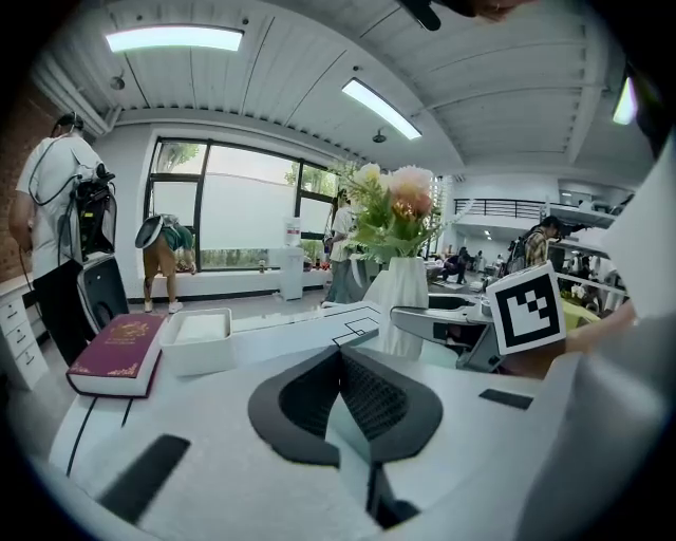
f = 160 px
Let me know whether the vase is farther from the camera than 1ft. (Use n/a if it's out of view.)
nope
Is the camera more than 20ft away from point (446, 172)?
nope
